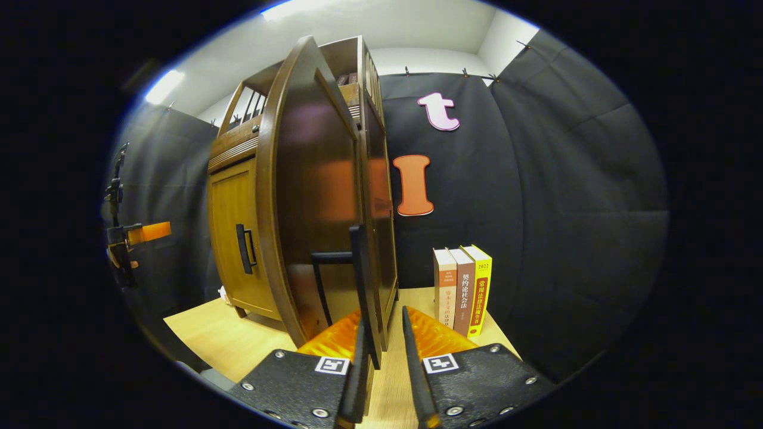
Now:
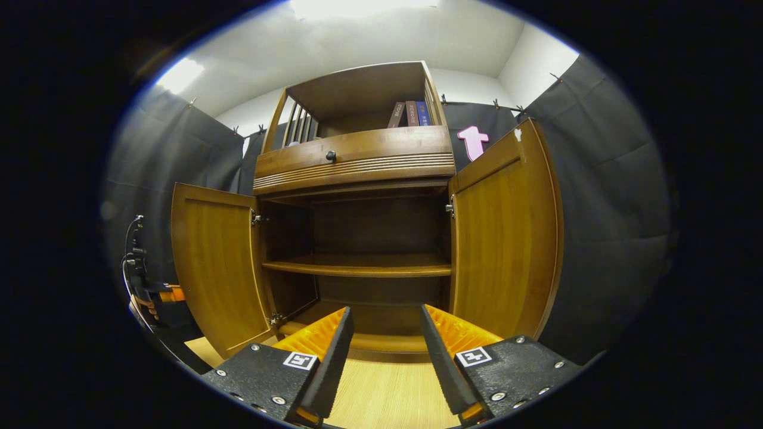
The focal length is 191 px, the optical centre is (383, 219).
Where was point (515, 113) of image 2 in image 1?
[487, 81]
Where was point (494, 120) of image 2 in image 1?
[461, 87]
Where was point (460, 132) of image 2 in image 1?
[420, 99]
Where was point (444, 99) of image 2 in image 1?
[407, 70]
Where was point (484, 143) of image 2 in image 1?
[448, 108]
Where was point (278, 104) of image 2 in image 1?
[235, 94]
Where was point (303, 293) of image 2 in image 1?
hidden
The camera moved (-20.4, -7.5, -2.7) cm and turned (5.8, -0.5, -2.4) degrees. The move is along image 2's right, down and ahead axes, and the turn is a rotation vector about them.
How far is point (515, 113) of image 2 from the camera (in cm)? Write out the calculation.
In image 1: (487, 81)
Lens distortion: too large to triangulate
Estimated depth ≈ 94.3 cm
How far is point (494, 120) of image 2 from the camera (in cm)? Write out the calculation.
In image 1: (461, 87)
Lens distortion: too large to triangulate
Estimated depth ≈ 93.6 cm
